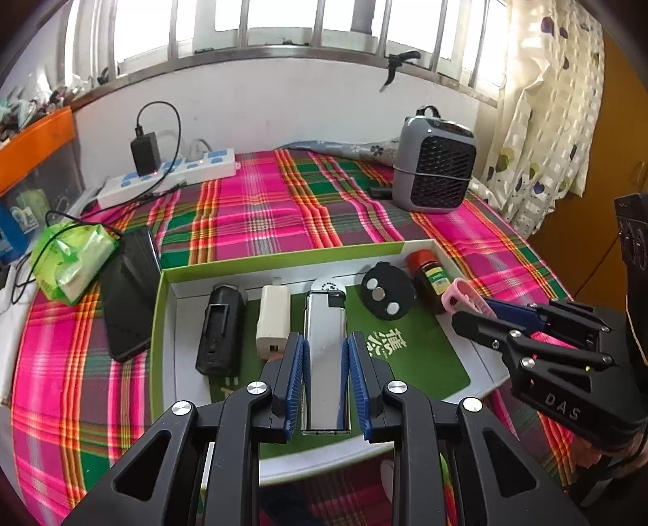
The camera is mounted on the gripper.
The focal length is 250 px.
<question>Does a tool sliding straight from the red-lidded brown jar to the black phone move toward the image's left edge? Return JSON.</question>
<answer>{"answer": "yes"}</answer>
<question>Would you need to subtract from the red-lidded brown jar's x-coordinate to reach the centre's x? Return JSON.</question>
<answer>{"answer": "yes"}</answer>
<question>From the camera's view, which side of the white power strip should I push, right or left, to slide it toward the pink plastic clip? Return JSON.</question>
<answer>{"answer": "left"}</answer>
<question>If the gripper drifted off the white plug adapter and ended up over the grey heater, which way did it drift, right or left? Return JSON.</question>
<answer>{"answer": "right"}</answer>
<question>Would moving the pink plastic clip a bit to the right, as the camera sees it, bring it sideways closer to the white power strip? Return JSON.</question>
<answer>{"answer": "no"}</answer>
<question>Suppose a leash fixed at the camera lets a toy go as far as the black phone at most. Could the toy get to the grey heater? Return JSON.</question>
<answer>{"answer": "no"}</answer>
